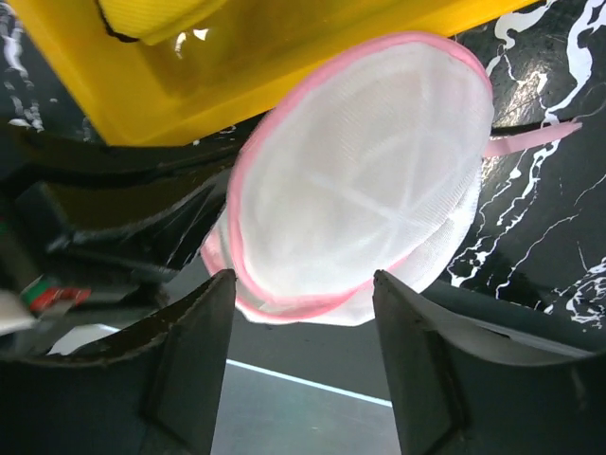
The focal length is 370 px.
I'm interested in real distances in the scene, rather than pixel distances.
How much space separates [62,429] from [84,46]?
0.626ft

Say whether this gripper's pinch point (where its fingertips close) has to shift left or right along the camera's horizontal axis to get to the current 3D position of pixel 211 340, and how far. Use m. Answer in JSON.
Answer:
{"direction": "left", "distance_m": 0.028}

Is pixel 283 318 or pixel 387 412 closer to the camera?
pixel 283 318

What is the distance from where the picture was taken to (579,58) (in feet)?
0.681

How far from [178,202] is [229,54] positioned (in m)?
0.113

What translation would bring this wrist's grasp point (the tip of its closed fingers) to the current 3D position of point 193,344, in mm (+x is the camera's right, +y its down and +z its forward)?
(-29, 11, -50)

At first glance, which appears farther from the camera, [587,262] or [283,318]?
[587,262]

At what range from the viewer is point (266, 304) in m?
0.216

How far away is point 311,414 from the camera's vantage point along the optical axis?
0.416 meters

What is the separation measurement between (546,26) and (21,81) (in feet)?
1.066

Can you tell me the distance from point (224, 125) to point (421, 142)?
0.098 metres

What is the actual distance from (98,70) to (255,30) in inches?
3.44

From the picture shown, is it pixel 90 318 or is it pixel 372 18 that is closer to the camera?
pixel 90 318

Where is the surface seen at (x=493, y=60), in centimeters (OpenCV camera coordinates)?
(10.8, -9.9, 21.2)

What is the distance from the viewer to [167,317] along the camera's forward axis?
3.80 inches

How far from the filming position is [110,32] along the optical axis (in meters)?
0.193

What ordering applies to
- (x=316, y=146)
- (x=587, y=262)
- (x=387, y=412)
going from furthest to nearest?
(x=387, y=412) > (x=587, y=262) > (x=316, y=146)

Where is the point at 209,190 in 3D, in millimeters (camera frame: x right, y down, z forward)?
(-48, -21, 185)

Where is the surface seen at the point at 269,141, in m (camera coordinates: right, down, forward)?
(-0.018, -0.044, 0.180)

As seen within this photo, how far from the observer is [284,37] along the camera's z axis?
0.214 m

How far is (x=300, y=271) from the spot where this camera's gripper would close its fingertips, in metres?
0.063

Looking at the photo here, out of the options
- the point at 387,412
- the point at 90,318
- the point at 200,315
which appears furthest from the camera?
the point at 387,412

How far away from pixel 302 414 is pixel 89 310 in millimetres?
343

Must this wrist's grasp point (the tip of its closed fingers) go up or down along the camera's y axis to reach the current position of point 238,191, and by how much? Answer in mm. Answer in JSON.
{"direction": "up", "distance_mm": 40}

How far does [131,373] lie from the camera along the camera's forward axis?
65mm

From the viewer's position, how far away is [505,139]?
23.6 cm

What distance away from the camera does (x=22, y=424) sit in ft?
0.149
